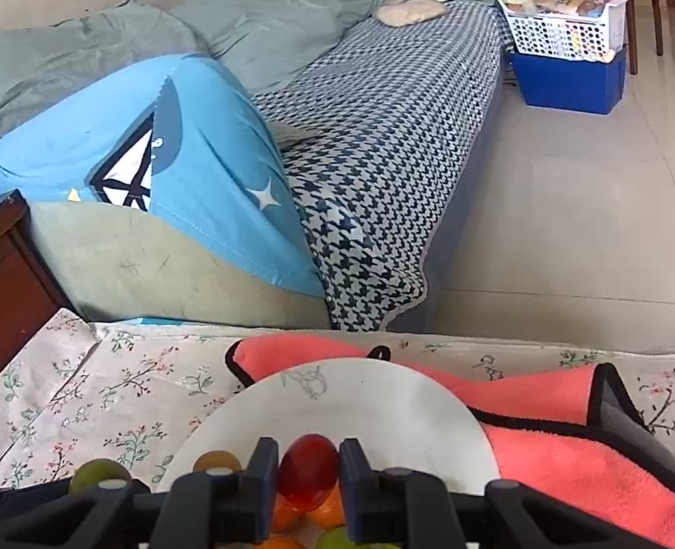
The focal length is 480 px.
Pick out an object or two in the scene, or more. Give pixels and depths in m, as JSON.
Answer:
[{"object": "plate", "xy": [378, 406], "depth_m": 0.269}, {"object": "pink towel", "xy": [595, 452], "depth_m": 0.187}, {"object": "small red fruit", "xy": [309, 469], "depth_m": 0.128}]

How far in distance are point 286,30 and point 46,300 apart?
911 millimetres

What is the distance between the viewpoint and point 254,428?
0.289m

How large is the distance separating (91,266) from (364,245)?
28.4cm

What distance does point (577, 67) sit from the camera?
52.54 inches

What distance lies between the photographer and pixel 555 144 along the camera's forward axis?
1.274m

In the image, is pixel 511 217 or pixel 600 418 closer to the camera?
pixel 600 418

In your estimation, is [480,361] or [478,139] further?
[478,139]

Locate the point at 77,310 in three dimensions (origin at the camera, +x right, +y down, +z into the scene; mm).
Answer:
(-315, 37, 536)

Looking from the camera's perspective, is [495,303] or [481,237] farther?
[481,237]

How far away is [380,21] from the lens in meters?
1.469

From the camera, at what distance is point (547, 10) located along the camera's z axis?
1.271 meters

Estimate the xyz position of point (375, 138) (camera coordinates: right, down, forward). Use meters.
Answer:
(0.050, -0.175, 0.612)

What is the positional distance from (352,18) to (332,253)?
127.8cm

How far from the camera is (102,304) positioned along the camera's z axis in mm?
505

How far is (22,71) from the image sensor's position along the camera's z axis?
0.642 m

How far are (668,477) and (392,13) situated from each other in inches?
58.40

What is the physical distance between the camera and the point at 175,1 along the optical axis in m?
1.126
